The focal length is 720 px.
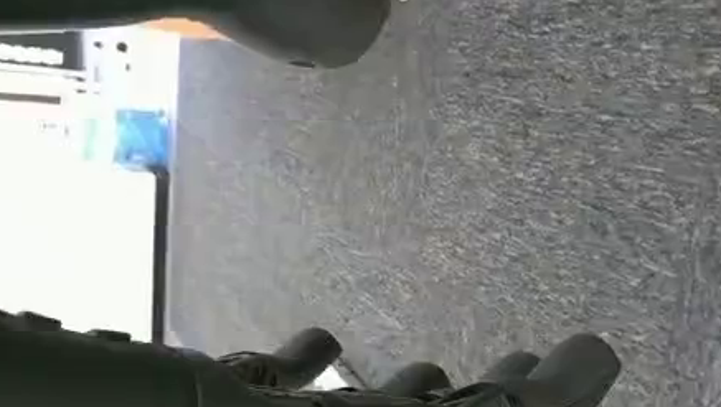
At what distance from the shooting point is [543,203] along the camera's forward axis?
45.5 cm

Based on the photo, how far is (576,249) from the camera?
426 millimetres

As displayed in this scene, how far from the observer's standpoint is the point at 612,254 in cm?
39.8

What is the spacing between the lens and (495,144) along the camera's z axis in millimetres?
504

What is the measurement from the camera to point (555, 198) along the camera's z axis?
445mm

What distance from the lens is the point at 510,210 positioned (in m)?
0.486

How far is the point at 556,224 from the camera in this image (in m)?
0.444

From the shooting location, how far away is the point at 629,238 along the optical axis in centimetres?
38.9
